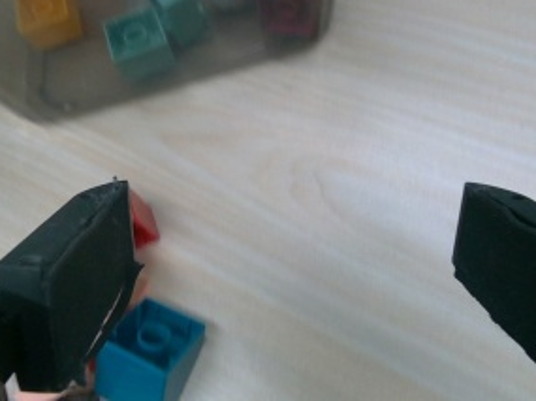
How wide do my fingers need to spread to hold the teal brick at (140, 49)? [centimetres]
2.8 cm
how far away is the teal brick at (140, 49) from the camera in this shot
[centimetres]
20.5 cm
